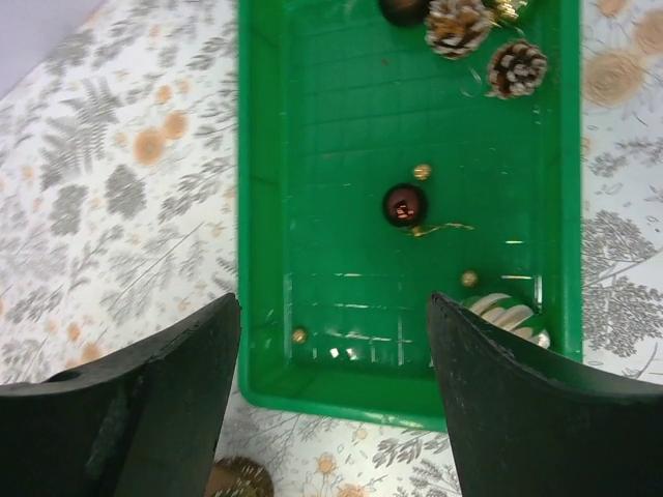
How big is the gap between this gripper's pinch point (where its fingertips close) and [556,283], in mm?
189

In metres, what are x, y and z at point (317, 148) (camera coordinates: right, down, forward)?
(-0.016, -0.094, 0.367)

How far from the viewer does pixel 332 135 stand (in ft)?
1.188

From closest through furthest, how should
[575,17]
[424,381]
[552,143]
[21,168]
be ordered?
[575,17] < [552,143] < [424,381] < [21,168]

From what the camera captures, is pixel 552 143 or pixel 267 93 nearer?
pixel 552 143

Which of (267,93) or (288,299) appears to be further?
(288,299)

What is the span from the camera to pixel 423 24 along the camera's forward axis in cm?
33.5

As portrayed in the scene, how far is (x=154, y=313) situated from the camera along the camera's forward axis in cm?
43.6

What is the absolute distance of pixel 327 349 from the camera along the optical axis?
14.44 inches

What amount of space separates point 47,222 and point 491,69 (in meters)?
0.516

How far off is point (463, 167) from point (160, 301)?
0.333 meters

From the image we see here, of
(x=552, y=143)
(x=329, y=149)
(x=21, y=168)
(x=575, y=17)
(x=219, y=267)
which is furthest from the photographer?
(x=21, y=168)

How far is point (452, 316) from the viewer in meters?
0.118

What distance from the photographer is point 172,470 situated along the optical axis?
0.088 meters

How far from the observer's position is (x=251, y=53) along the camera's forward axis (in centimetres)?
32.8

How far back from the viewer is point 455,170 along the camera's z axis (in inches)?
12.87

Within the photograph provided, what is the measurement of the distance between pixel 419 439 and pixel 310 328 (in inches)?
5.23

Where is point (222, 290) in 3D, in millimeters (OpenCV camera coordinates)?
(-114, 38, 407)

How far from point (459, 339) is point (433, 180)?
0.242 metres

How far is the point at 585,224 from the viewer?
0.299m

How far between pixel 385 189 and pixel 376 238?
42 millimetres

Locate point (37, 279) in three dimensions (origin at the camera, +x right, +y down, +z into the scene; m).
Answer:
(-0.369, 0.032, 0.497)

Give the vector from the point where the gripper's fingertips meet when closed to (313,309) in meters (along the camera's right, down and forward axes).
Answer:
(-0.018, 0.032, 0.221)

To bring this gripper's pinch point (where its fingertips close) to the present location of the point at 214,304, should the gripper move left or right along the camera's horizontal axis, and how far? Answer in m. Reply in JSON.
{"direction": "left", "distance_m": 0.037}

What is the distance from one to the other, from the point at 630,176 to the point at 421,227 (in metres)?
0.153

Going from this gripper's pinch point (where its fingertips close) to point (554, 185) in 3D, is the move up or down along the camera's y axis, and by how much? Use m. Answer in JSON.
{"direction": "up", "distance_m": 0.065}
